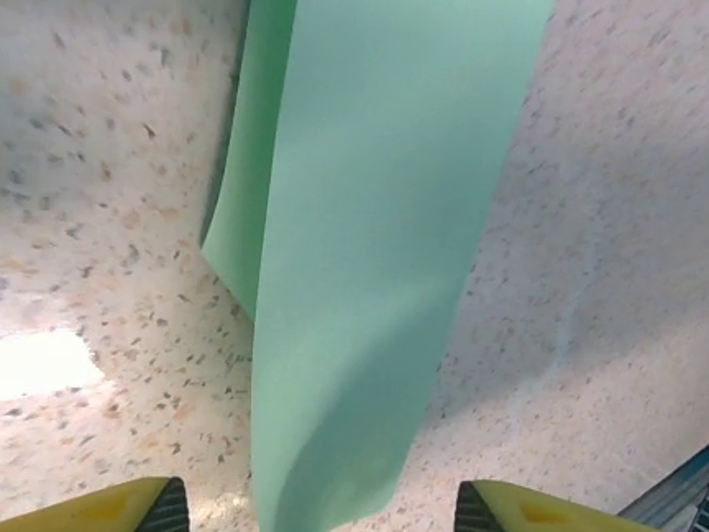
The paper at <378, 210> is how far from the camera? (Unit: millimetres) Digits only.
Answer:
183
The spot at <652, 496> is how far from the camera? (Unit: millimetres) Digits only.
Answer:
548
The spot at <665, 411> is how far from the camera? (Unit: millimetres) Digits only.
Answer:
476
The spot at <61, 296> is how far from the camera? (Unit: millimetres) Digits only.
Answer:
130
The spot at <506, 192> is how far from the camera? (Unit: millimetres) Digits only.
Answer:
227
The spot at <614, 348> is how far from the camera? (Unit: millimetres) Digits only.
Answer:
358
